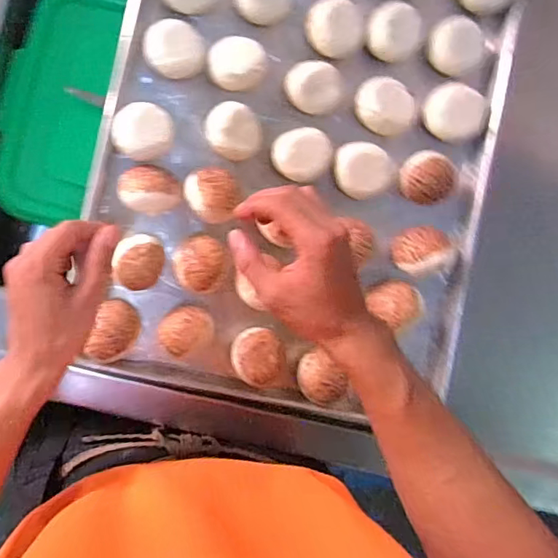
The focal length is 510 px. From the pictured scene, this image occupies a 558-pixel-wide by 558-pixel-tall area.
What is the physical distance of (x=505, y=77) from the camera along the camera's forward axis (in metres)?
0.57

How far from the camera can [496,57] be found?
57.2 cm

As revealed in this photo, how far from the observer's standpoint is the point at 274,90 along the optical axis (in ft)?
1.74

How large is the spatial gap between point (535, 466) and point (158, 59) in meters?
0.74

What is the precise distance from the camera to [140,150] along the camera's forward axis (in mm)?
469

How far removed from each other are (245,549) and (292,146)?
35.4cm

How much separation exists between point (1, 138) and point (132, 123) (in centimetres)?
17.8

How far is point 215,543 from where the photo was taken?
1.090 ft

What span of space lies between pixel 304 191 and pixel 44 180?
31.2cm

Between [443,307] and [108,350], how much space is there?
1.177 ft

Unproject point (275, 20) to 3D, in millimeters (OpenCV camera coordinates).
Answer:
(-7, -275, 509)

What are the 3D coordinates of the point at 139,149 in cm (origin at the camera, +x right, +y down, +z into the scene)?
(-13.9, -13.0, 46.8)

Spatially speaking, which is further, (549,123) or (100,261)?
(549,123)

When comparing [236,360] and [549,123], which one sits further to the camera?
[549,123]

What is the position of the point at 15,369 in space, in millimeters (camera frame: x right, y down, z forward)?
(-192, 63, 347)

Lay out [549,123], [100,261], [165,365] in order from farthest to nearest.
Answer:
[549,123]
[165,365]
[100,261]

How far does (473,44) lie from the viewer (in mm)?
552

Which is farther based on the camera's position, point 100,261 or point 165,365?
point 165,365

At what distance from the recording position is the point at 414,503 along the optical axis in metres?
0.43

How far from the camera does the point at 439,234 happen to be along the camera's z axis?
1.875ft

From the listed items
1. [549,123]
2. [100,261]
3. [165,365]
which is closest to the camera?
[100,261]

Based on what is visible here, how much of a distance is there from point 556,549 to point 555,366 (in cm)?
38.7

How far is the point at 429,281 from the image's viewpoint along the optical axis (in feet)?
2.00
